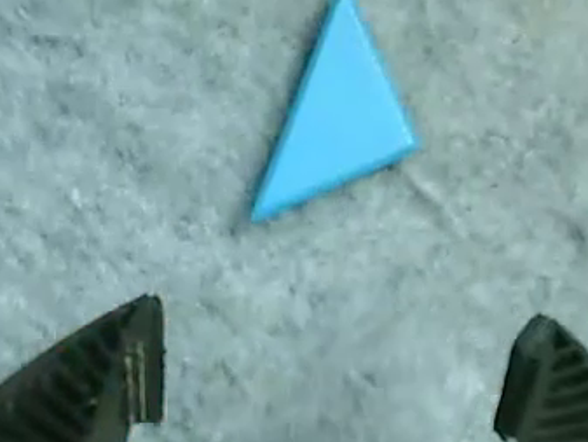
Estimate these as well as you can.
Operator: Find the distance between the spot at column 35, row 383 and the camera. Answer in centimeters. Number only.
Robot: 10.0
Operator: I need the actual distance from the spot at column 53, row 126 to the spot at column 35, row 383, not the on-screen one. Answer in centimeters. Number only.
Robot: 6.3
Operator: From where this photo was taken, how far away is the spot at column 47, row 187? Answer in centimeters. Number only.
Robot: 14.7
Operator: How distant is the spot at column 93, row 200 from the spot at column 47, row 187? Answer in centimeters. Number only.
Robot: 0.9
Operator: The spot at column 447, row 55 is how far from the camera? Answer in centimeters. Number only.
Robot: 15.9
